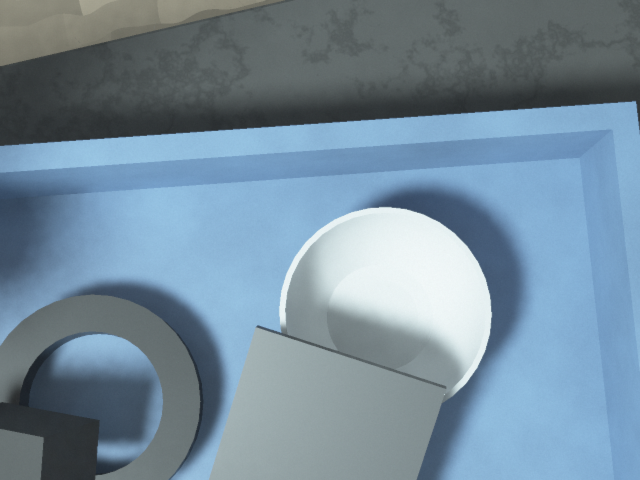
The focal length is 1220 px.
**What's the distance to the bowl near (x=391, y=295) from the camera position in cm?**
67.8 centimetres.

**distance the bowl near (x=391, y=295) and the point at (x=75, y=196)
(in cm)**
18.6 centimetres.

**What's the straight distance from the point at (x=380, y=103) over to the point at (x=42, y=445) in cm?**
27.2 centimetres.

